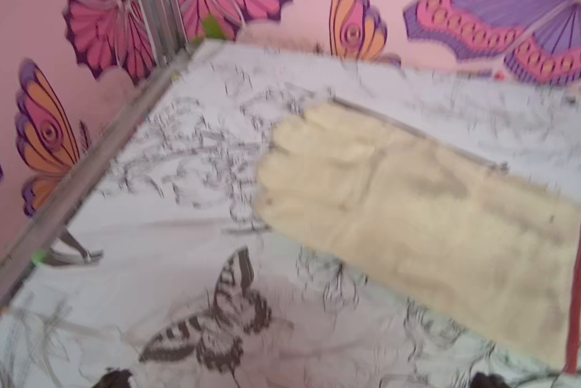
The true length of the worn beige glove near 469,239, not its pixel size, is 23 cm.
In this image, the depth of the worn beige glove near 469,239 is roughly 25 cm.
